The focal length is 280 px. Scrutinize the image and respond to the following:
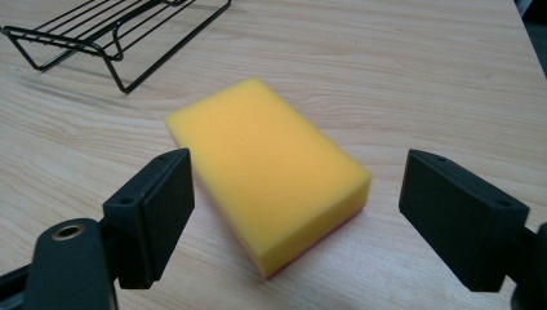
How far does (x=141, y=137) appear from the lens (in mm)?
203

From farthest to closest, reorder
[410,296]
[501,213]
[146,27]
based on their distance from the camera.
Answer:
[146,27] → [410,296] → [501,213]

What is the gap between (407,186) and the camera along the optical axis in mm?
94

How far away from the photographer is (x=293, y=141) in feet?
0.500

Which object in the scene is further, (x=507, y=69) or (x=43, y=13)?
(x=43, y=13)

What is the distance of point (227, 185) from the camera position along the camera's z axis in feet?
0.446

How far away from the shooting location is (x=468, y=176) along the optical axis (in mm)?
75

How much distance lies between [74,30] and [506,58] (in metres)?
0.448

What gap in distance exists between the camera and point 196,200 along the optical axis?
16.7cm

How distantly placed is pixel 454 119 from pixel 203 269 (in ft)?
0.643

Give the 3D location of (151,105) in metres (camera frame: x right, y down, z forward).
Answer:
(-0.098, -0.040, 0.227)

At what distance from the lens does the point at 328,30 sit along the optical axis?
0.973ft

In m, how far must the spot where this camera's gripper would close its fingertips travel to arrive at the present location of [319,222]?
0.033

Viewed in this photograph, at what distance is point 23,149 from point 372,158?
246mm

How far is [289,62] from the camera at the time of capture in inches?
10.18

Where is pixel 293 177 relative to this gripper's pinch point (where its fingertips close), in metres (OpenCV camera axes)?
(0.001, 0.005, 0.025)

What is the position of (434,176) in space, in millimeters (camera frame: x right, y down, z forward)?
(47, 6, 81)

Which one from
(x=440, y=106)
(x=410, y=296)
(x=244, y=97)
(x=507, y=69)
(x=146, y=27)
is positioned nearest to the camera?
(x=410, y=296)

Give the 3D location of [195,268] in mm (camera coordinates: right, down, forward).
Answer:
(-39, 57, 141)

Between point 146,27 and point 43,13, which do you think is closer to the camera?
point 146,27

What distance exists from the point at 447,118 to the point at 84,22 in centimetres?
39.2

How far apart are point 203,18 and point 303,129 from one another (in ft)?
0.812

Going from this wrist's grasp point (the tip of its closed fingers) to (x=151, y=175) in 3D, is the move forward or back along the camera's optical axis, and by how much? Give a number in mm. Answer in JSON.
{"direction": "back", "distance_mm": 36}

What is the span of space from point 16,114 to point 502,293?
34.3cm

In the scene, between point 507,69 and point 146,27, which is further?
point 146,27

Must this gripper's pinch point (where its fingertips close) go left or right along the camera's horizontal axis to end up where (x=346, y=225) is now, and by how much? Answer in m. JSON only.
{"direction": "right", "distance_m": 0.031}

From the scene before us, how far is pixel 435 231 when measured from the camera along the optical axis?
0.081 m
